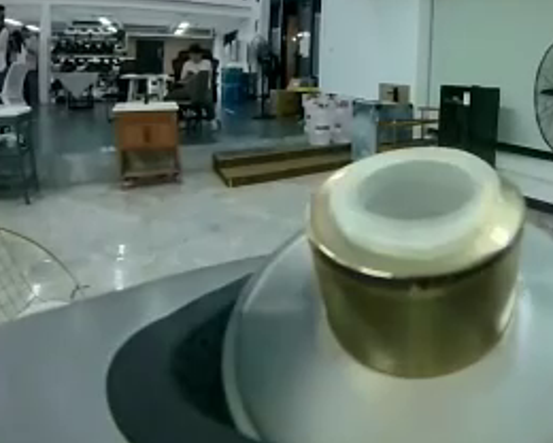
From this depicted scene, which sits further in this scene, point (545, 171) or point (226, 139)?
point (226, 139)

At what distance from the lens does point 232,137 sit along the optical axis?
4294mm

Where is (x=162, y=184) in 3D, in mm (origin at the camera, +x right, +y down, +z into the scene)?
(-1175, -333, 3584)

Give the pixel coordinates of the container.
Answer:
(420, 271)

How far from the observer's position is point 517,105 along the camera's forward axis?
2204 millimetres

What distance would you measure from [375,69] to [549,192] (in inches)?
105.32

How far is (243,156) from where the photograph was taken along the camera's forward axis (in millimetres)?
3793

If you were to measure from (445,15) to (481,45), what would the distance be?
24.68 inches

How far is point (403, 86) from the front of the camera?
128.51 inches

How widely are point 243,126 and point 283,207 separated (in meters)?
2.496

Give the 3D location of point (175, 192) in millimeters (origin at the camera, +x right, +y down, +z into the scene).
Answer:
(-973, -241, 3369)

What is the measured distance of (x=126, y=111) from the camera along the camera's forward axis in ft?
10.303

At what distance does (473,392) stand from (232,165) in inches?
145.05

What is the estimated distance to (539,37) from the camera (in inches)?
69.10

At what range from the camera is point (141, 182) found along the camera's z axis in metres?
3.630

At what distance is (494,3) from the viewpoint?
6.645ft
